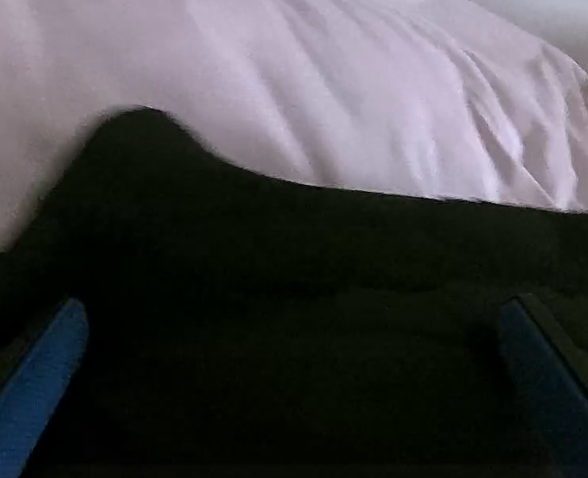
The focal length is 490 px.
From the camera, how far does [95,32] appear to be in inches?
6.56

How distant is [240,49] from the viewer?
0.202 m

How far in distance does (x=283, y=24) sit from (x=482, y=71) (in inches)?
7.21

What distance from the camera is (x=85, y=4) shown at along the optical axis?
17.0 cm

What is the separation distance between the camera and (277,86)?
210mm

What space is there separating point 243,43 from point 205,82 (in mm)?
33

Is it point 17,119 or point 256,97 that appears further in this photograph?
point 256,97

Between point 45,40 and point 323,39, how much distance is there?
14.1cm

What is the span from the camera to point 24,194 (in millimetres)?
141

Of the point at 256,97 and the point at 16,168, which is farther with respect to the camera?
the point at 256,97

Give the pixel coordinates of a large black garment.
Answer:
[326,255]

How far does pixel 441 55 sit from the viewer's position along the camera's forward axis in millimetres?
298

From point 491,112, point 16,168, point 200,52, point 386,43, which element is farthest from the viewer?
point 491,112

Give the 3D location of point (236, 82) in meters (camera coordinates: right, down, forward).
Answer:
(-0.024, -0.066, 0.195)

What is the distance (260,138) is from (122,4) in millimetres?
84

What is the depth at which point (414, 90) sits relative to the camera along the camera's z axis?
0.265 metres

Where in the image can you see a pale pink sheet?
[47,17]

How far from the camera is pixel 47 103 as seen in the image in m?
0.149

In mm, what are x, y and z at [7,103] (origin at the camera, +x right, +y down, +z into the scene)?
(-100, -44, 143)
